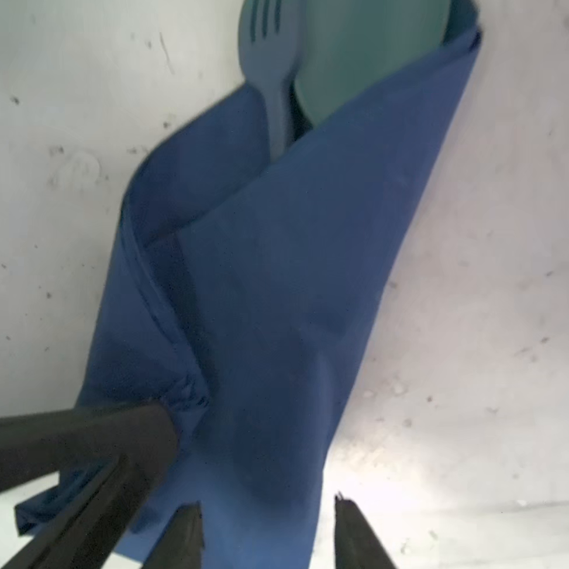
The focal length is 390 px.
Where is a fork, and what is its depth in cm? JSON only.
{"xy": [272, 19], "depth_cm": 11.3}
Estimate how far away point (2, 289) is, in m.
0.140
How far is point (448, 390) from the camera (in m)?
0.132
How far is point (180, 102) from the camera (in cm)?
12.6
